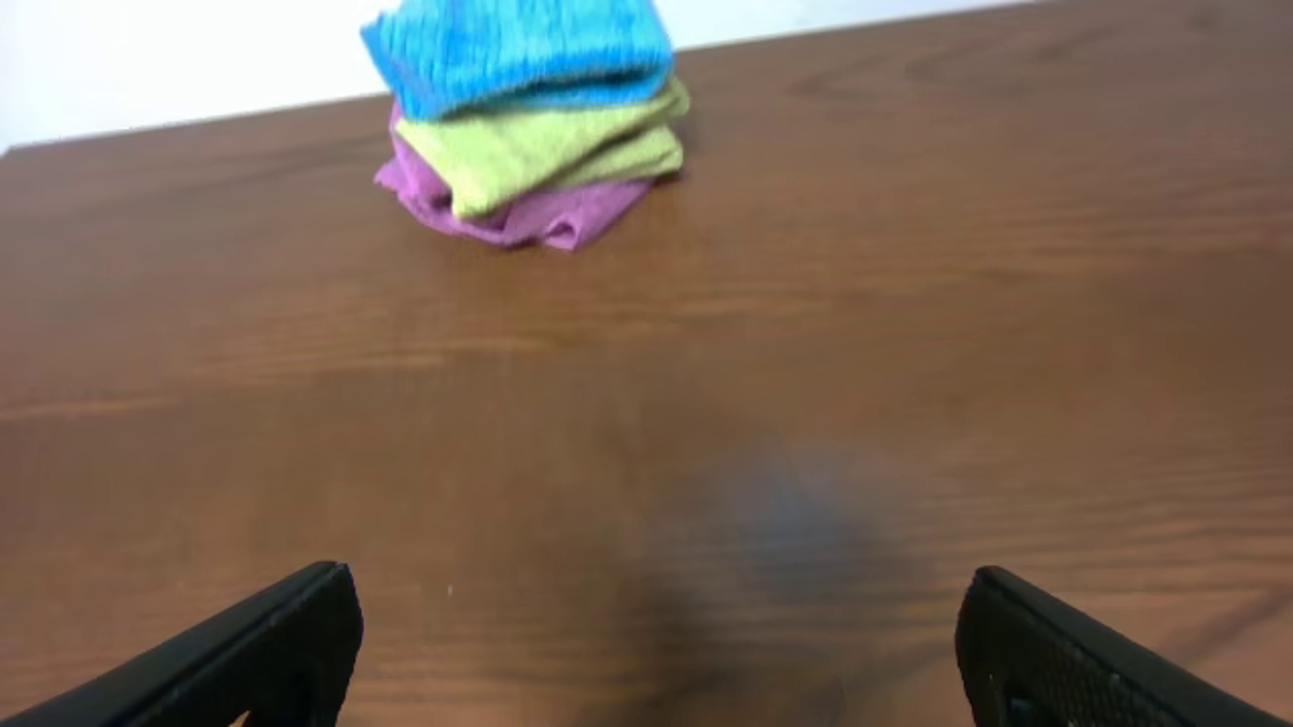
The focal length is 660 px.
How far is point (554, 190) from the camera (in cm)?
39.6
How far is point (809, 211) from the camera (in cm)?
41.8
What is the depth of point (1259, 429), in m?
0.29
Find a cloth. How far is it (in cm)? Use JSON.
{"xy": [506, 53], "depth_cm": 35.5}
